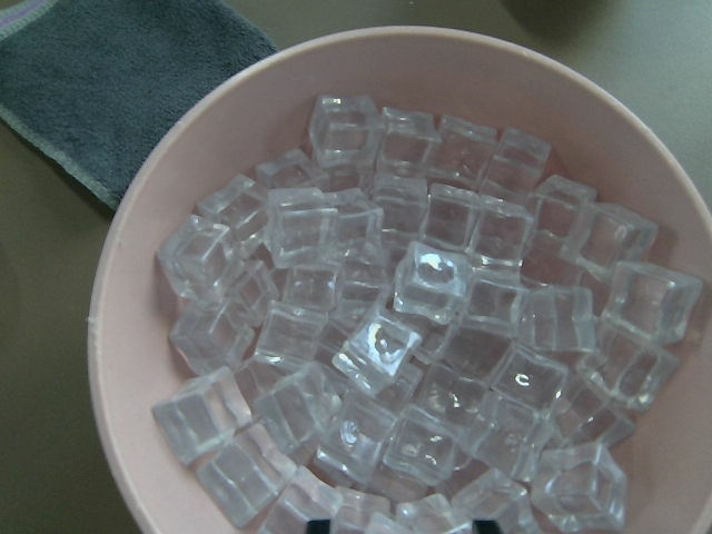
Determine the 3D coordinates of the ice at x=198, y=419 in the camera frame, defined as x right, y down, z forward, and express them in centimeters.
(-5.3, 5.2, 17.1)
